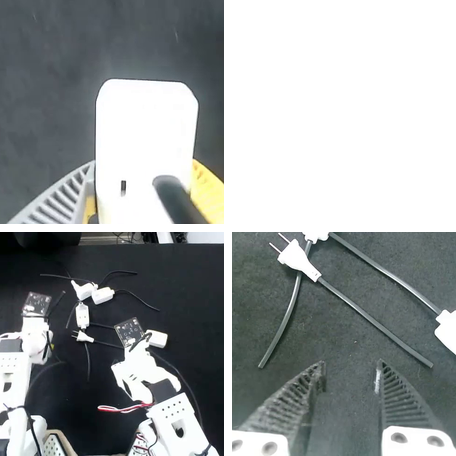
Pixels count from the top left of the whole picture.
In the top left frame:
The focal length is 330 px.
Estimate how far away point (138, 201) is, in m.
0.109
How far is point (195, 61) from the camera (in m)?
0.178
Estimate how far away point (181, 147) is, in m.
0.104
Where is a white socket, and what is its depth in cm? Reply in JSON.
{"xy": [145, 139], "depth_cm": 10.4}
